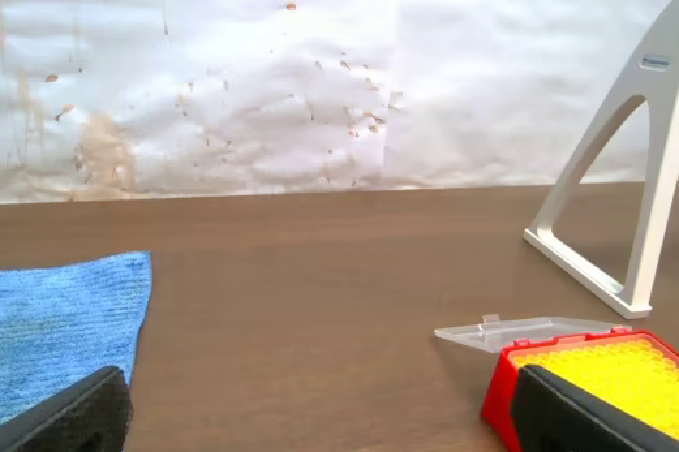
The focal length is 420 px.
how much to nudge the hand left or right for the blue cloth at 13,331
A: 258 mm left
B: 258 mm right
Answer: A
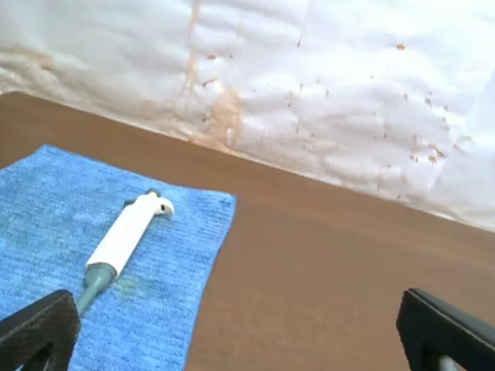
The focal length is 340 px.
how much to nudge the hand left or right for the blue cloth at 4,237
A: 233 mm right
B: 233 mm left
Answer: B
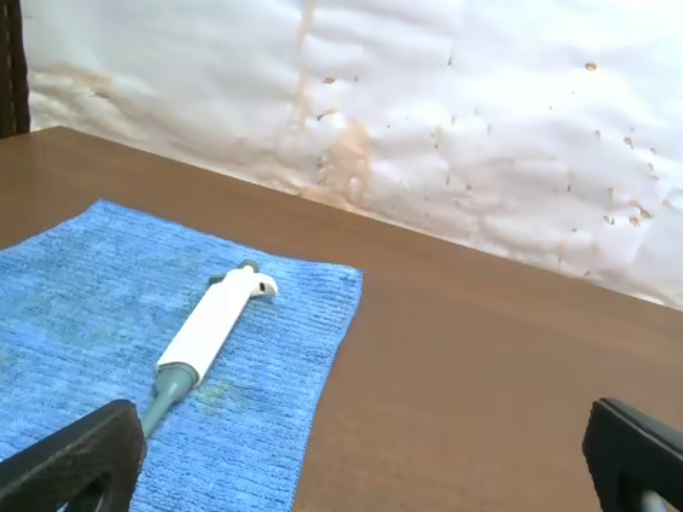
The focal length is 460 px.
how much to nudge the hand left or right for the blue cloth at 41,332
A: 231 mm right
B: 231 mm left
Answer: B
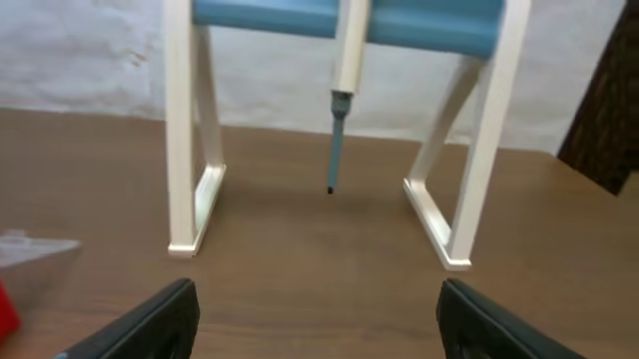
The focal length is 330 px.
how much to nudge the hand left or right for the blue cloth at 440,25
A: 99 mm left
B: 99 mm right
Answer: B
